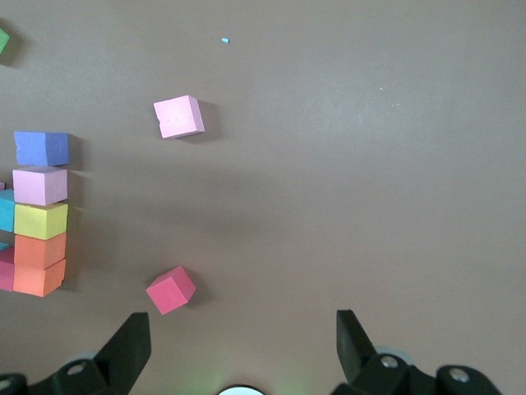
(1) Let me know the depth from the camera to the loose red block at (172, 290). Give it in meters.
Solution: approx. 0.60 m
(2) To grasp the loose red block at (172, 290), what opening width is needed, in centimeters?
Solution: approx. 8 cm
